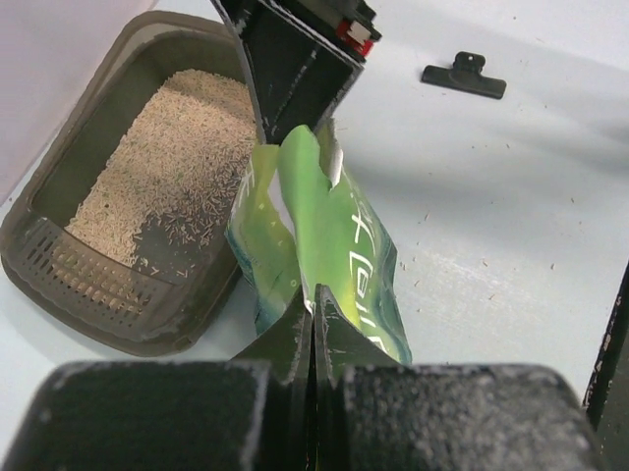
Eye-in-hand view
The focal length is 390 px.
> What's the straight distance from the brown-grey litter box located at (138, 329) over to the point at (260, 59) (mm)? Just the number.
264
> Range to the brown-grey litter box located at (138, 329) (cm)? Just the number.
34.5
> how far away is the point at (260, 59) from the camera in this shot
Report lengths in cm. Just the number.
19.8
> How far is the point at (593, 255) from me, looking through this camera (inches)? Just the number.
16.0
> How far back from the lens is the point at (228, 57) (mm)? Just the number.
457
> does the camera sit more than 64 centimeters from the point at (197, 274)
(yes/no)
no
